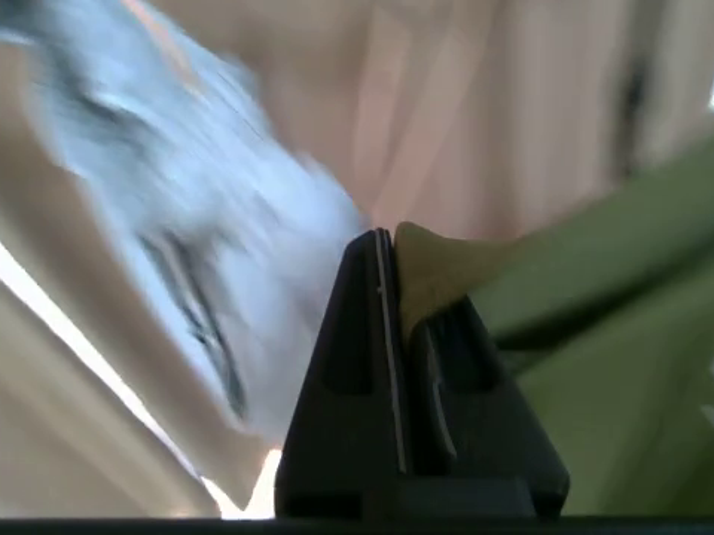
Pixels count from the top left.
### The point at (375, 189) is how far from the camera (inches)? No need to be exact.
~30 inches

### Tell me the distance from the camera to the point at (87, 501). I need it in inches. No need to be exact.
~36 inches

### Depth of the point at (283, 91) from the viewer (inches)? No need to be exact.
~24 inches

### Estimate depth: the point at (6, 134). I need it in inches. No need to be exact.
~21 inches

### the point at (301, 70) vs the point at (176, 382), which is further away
The point at (176, 382)

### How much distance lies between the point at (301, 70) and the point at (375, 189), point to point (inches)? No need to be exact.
~9 inches

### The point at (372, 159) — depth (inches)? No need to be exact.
~29 inches

